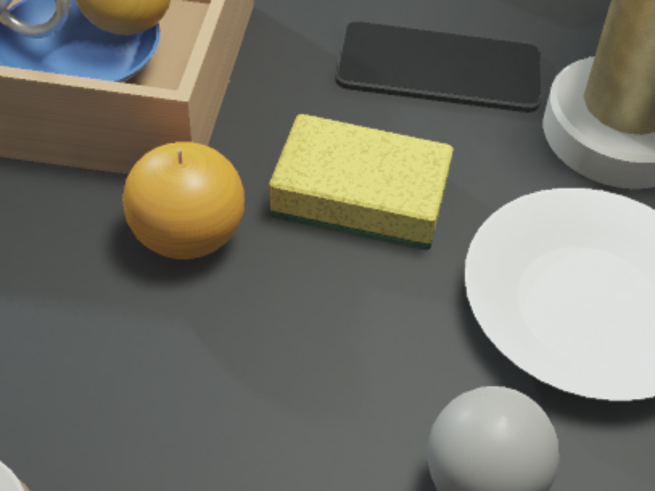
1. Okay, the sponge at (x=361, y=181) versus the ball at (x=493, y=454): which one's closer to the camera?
ball
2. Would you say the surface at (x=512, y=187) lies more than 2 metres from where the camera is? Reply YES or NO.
NO
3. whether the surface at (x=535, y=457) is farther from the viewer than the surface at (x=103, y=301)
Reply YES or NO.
NO
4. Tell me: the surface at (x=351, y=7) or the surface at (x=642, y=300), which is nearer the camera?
surface at (x=642, y=300)
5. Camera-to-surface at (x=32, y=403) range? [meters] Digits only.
0.603
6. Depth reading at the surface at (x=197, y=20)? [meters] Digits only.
0.823
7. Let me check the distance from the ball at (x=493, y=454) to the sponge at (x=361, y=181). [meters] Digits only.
0.228
